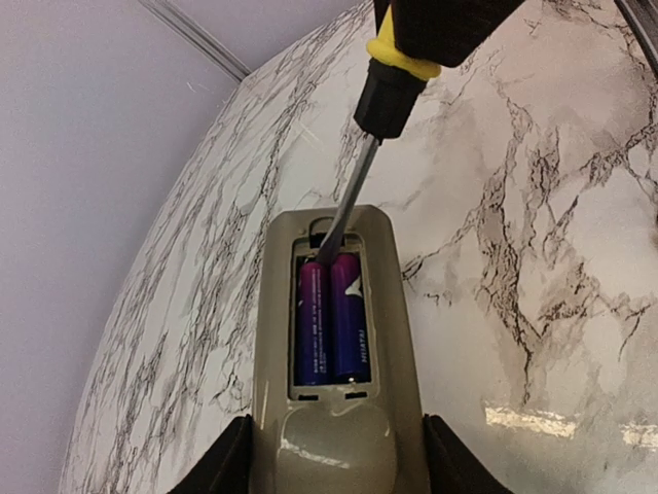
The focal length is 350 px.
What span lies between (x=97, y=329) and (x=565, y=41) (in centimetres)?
75.3

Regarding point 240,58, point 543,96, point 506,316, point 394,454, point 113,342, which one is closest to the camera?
point 394,454

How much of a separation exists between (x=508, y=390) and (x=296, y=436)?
0.075 m

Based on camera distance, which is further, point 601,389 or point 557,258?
point 557,258

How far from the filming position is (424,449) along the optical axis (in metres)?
0.080

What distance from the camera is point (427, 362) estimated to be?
0.433 ft

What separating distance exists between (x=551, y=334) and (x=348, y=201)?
0.085 meters

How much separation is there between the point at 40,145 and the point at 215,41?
45.1cm

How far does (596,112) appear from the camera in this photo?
0.409 feet

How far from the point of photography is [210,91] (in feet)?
2.316

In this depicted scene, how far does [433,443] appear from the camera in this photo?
79 millimetres

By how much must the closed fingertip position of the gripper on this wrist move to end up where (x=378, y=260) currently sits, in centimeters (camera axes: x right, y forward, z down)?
(1.3, 2.2, -5.1)

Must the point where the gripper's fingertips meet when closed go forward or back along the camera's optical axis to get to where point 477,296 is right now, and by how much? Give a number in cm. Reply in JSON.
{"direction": "forward", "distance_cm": 3.8}

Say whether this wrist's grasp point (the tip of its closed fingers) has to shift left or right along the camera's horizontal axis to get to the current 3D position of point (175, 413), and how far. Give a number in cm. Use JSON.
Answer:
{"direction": "left", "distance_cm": 12.9}

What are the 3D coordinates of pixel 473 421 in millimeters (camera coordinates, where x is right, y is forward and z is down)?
(49, 107, 59)

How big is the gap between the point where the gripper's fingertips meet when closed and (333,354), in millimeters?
25

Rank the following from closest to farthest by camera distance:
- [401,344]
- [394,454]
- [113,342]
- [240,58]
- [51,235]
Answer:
[394,454] → [401,344] → [113,342] → [51,235] → [240,58]

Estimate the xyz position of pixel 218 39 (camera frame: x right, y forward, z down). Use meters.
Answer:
(-0.273, 0.675, -0.500)

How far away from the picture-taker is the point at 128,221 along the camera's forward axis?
0.589 metres

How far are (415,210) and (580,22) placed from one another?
0.176 meters

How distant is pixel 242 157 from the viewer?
1.339 feet

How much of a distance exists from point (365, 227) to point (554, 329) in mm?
78

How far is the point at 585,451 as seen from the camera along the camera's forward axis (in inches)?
3.02

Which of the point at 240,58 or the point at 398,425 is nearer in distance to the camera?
the point at 398,425

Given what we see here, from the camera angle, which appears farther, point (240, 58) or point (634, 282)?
point (240, 58)

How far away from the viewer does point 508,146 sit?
154 mm

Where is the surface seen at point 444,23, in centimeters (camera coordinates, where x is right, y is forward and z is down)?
(2.2, 5.7, -4.7)
